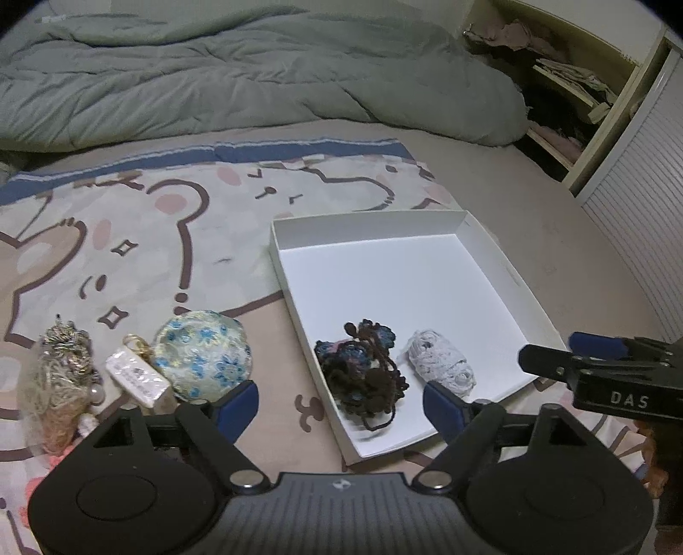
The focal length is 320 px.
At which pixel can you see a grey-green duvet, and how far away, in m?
(214, 77), 0.504 m

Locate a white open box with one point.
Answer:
[491, 252]

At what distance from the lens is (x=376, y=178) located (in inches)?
21.01

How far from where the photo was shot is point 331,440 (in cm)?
27.1

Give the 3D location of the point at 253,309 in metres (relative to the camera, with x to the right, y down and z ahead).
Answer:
(-0.093, -0.002, 0.334)

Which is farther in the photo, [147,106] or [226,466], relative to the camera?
[147,106]

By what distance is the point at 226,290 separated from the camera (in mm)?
337

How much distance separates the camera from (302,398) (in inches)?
11.37

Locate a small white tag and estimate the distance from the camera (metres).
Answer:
(136, 378), 0.186 metres

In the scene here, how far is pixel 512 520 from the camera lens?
0.132ft

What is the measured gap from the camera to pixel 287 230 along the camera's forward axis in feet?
1.210

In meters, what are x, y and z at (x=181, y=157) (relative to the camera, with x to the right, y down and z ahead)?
(-0.273, -0.263, 0.449)

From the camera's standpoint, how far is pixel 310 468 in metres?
0.251

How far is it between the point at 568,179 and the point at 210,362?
47.12 inches

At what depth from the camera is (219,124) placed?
0.546 metres

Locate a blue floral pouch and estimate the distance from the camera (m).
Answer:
[202,354], 0.259 m

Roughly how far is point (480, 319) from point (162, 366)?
38.0cm

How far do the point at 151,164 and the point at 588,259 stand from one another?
102.5 cm

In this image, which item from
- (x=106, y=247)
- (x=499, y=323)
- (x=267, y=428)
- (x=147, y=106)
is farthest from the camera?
(x=147, y=106)

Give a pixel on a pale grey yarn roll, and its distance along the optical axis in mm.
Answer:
(441, 363), 300 mm

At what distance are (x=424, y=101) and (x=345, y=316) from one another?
74.9cm

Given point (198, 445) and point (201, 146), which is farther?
point (201, 146)
